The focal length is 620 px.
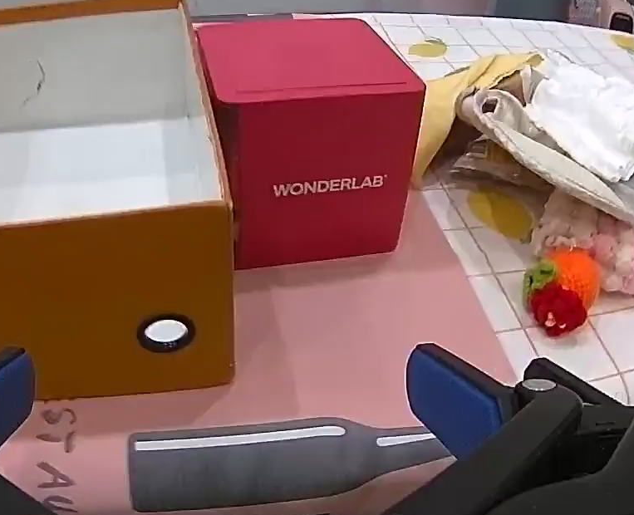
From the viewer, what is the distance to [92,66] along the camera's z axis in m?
0.456

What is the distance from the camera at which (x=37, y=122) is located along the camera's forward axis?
473 mm

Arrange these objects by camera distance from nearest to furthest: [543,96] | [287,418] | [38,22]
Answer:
[287,418] < [38,22] < [543,96]

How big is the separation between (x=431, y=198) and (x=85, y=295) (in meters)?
0.292

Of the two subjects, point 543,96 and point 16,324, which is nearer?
point 16,324

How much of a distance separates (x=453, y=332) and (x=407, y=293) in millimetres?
40

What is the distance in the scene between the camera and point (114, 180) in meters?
0.428

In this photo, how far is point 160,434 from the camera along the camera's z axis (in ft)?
0.971

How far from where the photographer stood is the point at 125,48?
0.455m

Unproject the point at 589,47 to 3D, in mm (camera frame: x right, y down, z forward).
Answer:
(362, -259, 717)

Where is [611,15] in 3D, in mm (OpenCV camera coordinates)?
(873, -661, 1541)

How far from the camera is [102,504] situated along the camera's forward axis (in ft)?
0.891

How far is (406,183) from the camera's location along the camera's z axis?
1.211ft

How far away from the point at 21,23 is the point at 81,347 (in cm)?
29.2

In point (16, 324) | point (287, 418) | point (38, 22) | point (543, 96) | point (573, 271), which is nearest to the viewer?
point (16, 324)

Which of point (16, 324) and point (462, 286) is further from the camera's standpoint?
point (462, 286)

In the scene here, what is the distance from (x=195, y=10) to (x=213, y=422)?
169.1 centimetres

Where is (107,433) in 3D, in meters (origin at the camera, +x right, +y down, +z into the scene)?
(-0.102, 0.090, 0.291)

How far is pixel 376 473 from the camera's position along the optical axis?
31.0 centimetres

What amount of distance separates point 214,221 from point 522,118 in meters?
0.290

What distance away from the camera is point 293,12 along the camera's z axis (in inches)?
71.61

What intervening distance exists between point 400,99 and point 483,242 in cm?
15.3
